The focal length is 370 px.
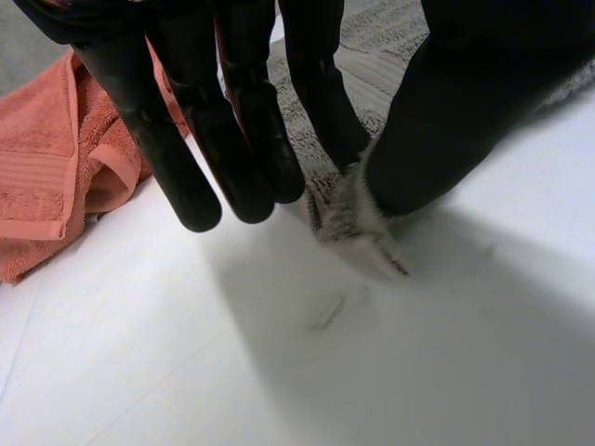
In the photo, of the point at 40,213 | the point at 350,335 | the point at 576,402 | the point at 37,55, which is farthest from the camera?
the point at 37,55

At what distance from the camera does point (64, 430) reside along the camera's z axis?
16.0cm

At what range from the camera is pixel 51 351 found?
0.694ft

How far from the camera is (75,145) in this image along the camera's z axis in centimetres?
30.0

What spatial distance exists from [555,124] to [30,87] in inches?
16.47

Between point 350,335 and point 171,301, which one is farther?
point 171,301

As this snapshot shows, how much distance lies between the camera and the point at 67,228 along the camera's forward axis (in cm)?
30.3

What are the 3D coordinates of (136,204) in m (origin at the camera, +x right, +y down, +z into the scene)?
(-0.137, -0.018, 0.307)

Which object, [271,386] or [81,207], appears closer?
[271,386]

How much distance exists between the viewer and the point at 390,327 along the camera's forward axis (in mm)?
109

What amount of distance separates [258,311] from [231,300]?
19 mm

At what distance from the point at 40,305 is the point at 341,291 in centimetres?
25.1

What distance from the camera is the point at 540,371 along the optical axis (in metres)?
0.083

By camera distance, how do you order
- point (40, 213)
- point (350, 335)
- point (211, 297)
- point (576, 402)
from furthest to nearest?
point (40, 213)
point (211, 297)
point (350, 335)
point (576, 402)

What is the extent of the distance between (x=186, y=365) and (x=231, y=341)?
23 mm

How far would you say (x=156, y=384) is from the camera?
148mm

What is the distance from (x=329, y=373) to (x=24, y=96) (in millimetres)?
391

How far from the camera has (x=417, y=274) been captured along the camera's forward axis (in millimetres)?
115

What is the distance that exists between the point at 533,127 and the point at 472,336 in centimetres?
8.3

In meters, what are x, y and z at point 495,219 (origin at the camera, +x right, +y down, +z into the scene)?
(0.062, -0.002, 0.114)

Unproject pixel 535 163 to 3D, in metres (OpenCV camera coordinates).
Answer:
(0.079, -0.021, 0.120)

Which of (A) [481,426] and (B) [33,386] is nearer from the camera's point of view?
(A) [481,426]

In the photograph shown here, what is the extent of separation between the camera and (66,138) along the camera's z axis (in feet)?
1.001
